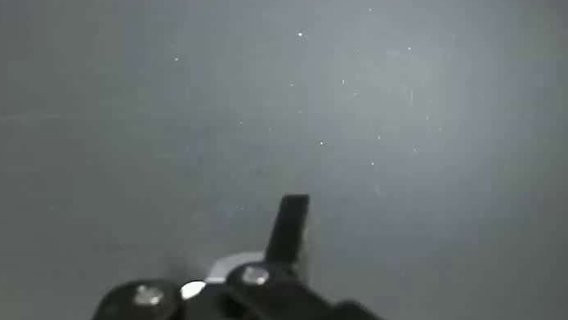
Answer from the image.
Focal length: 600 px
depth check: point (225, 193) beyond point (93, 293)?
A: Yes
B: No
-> B: No
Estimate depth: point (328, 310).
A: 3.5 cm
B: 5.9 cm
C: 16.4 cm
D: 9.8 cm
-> D: 9.8 cm
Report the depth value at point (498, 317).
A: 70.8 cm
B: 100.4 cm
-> A: 70.8 cm
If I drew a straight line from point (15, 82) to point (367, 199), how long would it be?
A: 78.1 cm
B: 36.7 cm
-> B: 36.7 cm
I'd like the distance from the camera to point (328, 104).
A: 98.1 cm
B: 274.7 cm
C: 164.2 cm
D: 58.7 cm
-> D: 58.7 cm
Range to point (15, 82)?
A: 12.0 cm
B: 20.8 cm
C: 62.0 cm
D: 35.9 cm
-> C: 62.0 cm
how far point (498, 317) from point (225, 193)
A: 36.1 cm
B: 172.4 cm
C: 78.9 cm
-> A: 36.1 cm
